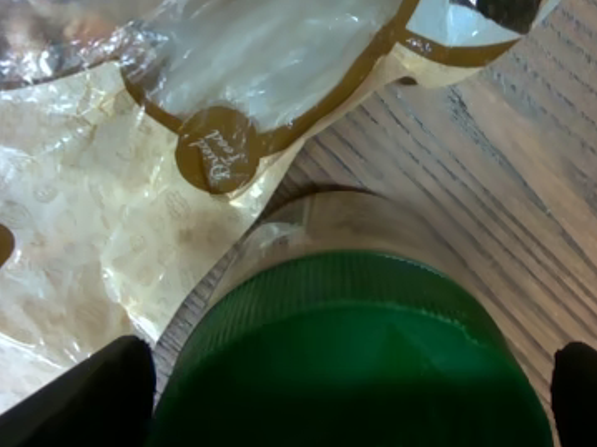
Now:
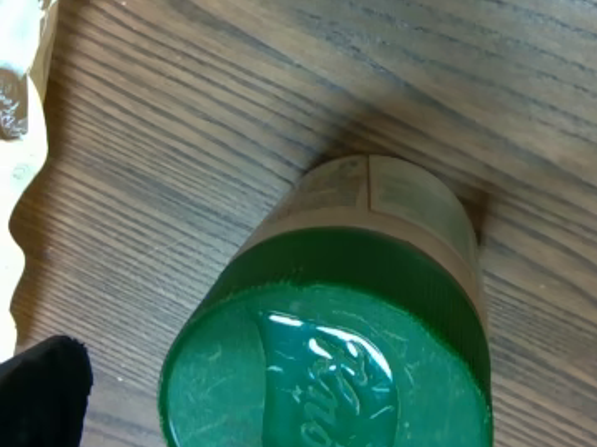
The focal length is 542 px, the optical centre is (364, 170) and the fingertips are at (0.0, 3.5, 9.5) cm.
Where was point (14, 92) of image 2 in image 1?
[241, 142]
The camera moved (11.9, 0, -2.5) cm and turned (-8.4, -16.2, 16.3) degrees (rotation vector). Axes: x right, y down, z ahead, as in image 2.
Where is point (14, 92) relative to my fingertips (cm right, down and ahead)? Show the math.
In image 1: (241, 142)
Lens distortion: small
Without the rotation = (241, 142) rotated by (8.4, 16.2, -16.3) degrees = (380, 77)
Shift in x = 380 − 14 = 366 px
Pixels from centre = 380 − 364 = 16 px
Depth = (focal length × move right − pixels from centre × move ahead) / shift = (542 × 11.9 − 16 × (-2.5)) / 366 = (6449.8 − (-40)) / 366 = 6489.8 / 366 = 17.7 cm
Right of the camera ≈ -11.6 cm
Down from the camera ≈ -2.6 cm
Offset = (right, down, depth) − fingertips = (-11.6, -2.6, 17.7) − (0.0, 3.5, 9.5) = (-11.6, -6.1, 8.2) cm
If I closed now, would that point be between the fingertips? no
